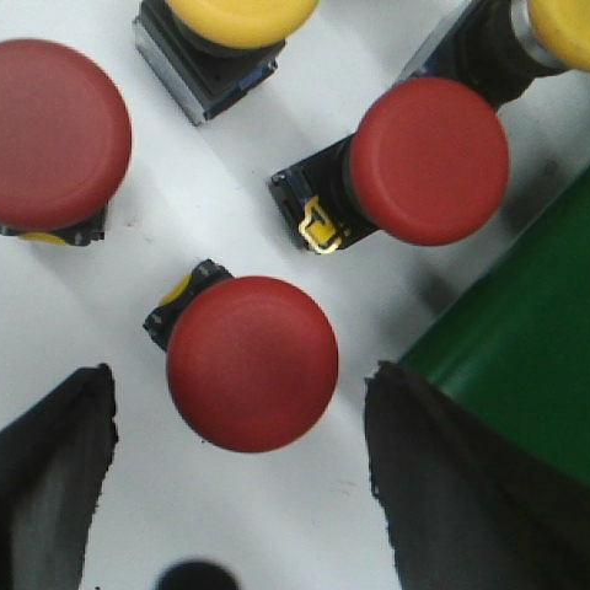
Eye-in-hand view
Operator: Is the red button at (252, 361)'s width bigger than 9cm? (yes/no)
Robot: No
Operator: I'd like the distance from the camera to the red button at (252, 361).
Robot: 12.9cm
